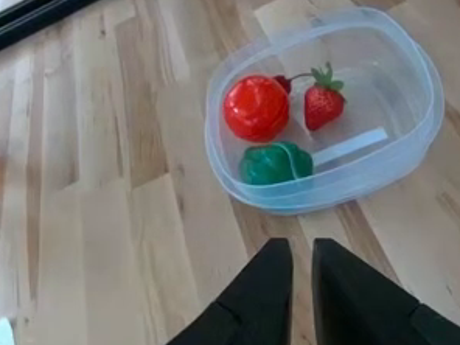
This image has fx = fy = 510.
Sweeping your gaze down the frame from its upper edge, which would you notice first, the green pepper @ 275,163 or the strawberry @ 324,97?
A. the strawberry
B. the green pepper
A
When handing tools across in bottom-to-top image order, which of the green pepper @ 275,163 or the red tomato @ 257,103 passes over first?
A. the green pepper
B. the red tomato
A
